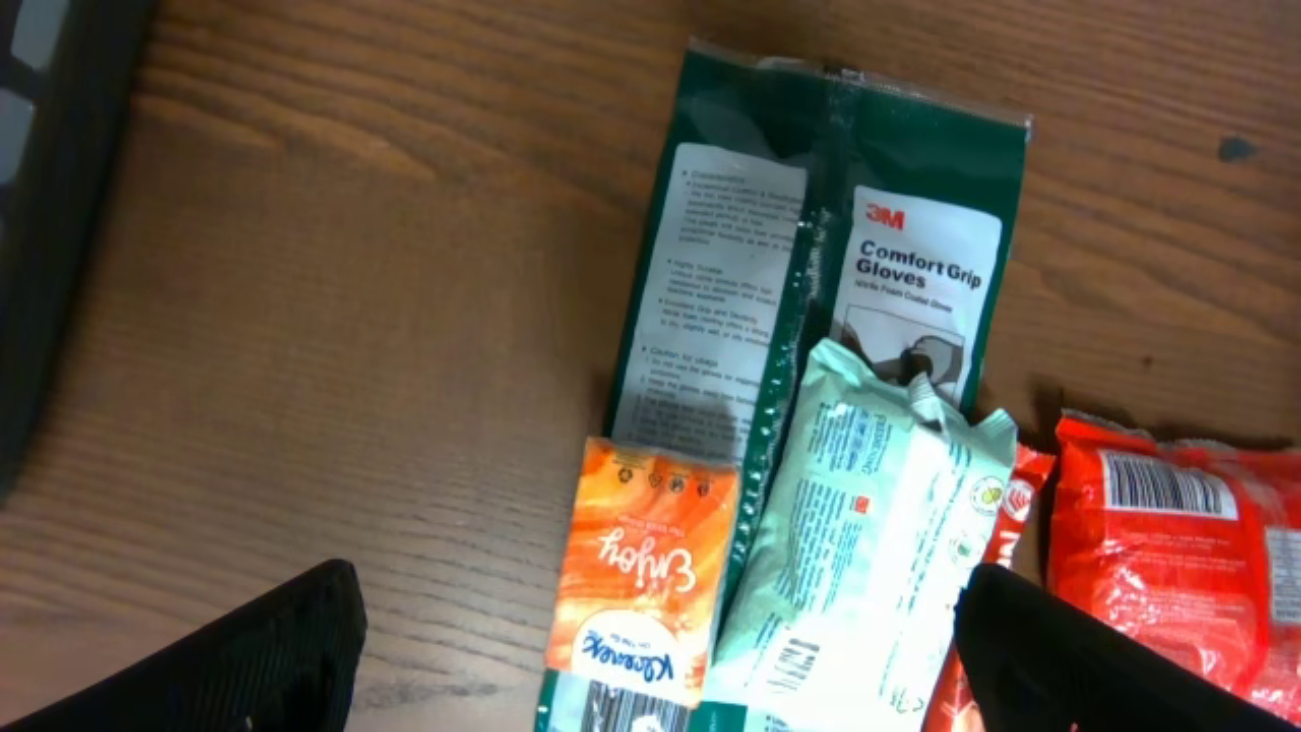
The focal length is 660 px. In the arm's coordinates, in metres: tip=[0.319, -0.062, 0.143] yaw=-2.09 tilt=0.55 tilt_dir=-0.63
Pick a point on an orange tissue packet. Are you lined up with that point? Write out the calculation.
Orange tissue packet: at (653, 525)
Where the gripper would land: (627, 507)
Gap right in the picture ≈ 0.009 m
Gap up in the picture ≈ -0.005 m
Picture right, in the arm's axes = (cos(yaw), sin(yaw)) = (cos(-2.09), sin(-2.09)) = (-0.496, -0.868)
Picture up, in the arm's axes = (-sin(yaw), cos(yaw)) = (0.868, -0.496)
Move = gap right × picture right + gap up × picture up = 0.009 × (-0.496, -0.868) + (-0.005) × (0.868, -0.496) = (-0.009, -0.005) m
Goal = tip + move = (0.319, -0.062) + (-0.009, -0.005) = (0.310, -0.067) m
Length of the move = √((-0.009)² + (-0.005)²) = 0.010 m
Lined up (within 0.02 m)? 0.010 < 0.02, so yes
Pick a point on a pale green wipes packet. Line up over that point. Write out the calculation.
Pale green wipes packet: at (891, 476)
Where the gripper would land: (627, 507)
Gap right in the picture ≈ 0.086 m
Gap up in the picture ≈ 0.010 m
Picture right, in the arm's axes = (cos(yaw), sin(yaw)) = (cos(-2.09), sin(-2.09)) = (-0.496, -0.868)
Picture up, in the arm's axes = (-sin(yaw), cos(yaw)) = (0.868, -0.496)
Move = gap right × picture right + gap up × picture up = 0.086 × (-0.496, -0.868) + 0.010 × (0.868, -0.496) = (-0.034, -0.080) m
Goal = tip + move = (0.319, -0.062) + (-0.034, -0.080) = (0.285, -0.142) m
Length of the move = √((-0.034)² + (-0.080)²) = 0.087 m
Already lined up (within 0.02 m)? 0.087 ≥ 0.02, so no
